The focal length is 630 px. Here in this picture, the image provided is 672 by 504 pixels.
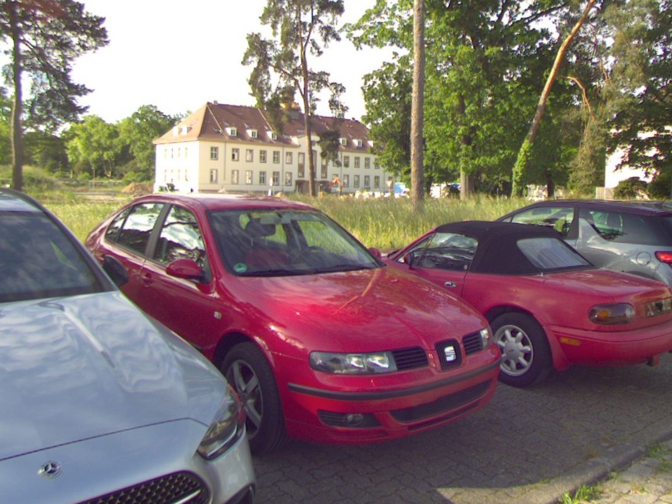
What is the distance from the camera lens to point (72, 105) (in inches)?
1714

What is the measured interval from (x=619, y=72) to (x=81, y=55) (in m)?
37.5

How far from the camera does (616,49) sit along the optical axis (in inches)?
1574

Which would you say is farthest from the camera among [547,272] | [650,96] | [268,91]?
[268,91]

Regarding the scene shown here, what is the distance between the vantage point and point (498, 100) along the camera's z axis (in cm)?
4812

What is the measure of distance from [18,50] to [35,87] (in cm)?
542

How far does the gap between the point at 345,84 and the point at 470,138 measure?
47.0 feet

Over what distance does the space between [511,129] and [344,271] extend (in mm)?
45015

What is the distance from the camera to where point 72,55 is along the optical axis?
1758 inches

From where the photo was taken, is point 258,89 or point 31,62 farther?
point 258,89

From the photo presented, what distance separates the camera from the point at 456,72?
138ft

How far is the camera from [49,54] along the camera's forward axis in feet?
148

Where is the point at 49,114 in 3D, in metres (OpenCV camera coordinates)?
(-20.79, -9.57, 44.78)

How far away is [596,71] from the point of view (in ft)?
146

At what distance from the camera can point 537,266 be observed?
5.92 metres

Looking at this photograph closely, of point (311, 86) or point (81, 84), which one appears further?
point (311, 86)

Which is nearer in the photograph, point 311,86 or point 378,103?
point 311,86

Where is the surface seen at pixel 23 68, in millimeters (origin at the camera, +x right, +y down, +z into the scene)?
(-19945, -11240, 39101)

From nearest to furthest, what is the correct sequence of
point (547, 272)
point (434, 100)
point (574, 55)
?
point (547, 272) < point (574, 55) < point (434, 100)

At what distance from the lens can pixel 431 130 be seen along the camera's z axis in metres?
47.7

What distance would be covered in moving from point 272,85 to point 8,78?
76.8 ft

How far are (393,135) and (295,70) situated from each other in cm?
1857

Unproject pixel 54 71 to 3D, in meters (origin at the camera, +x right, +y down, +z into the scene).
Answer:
(-19.85, -12.23, 43.33)
